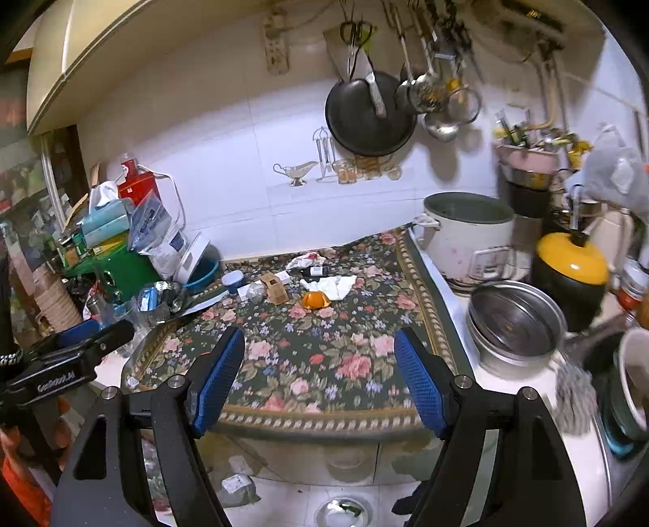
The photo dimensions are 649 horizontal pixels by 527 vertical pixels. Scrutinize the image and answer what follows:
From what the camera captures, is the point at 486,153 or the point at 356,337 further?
the point at 486,153

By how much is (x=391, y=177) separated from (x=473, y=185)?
0.882 ft

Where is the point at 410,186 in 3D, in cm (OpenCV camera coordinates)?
(26.7, -23.6, 66.2)

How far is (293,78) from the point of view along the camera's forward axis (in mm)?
526

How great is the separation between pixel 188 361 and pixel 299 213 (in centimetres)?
51.9

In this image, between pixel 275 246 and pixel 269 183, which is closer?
pixel 269 183

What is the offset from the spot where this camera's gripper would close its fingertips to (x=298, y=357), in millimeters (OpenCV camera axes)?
(-40, 141, 339)

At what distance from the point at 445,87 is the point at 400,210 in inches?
15.32

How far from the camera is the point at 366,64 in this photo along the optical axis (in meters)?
0.427

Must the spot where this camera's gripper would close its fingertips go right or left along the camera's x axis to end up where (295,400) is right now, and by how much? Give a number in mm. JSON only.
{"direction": "left", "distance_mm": 41}

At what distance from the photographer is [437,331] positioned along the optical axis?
1.490 feet

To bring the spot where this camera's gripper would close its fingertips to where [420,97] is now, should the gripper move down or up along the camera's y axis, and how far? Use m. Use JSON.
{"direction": "up", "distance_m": 0.448}

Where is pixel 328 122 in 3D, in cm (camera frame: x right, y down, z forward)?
(2.4, -36.5, 55.0)

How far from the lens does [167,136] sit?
0.623m

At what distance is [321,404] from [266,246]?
566 mm

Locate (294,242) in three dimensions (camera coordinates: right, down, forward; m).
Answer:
(-0.078, -0.082, 0.796)

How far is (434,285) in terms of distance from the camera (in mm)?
538

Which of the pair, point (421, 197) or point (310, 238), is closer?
point (421, 197)

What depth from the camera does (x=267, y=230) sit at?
78.3cm

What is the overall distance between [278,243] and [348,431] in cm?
61.3

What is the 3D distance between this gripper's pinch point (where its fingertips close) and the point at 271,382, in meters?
0.352

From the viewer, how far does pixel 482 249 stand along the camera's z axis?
448 millimetres

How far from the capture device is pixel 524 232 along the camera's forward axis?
51.6 cm

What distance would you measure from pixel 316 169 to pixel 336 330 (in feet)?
1.441

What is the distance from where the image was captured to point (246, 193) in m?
0.721
